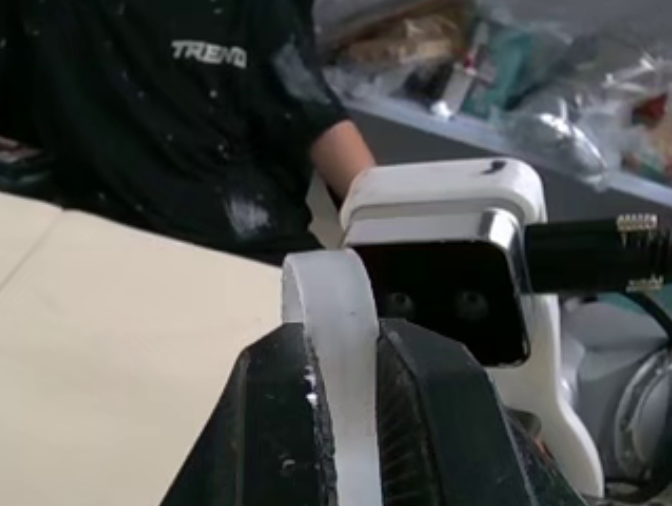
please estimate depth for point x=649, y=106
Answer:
1.533 meters
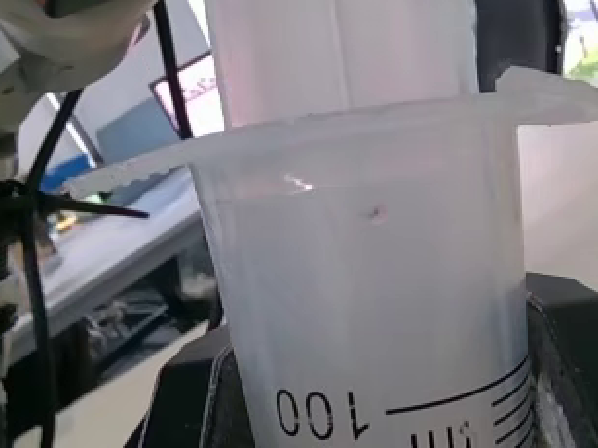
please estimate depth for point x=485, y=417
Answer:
0.075 meters
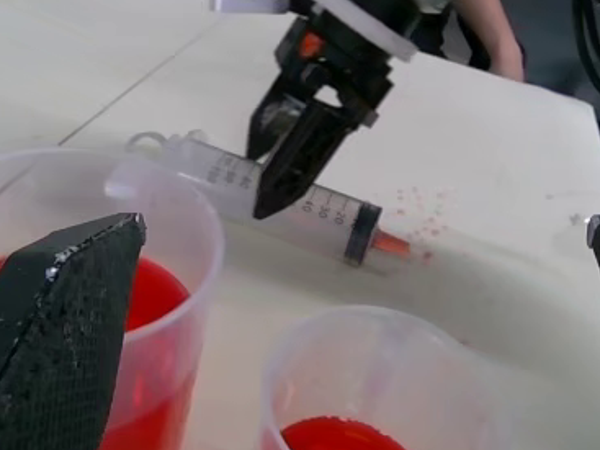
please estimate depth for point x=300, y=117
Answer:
0.322 meters
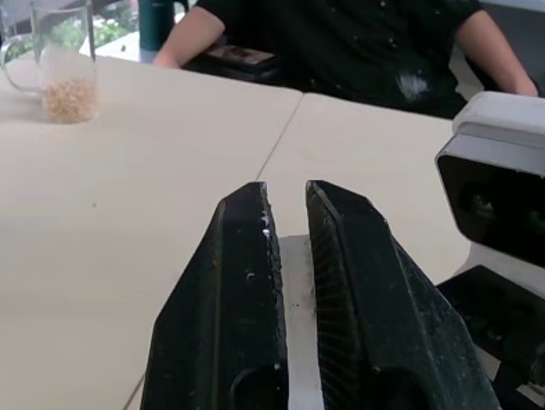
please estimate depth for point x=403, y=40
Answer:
1.063 meters
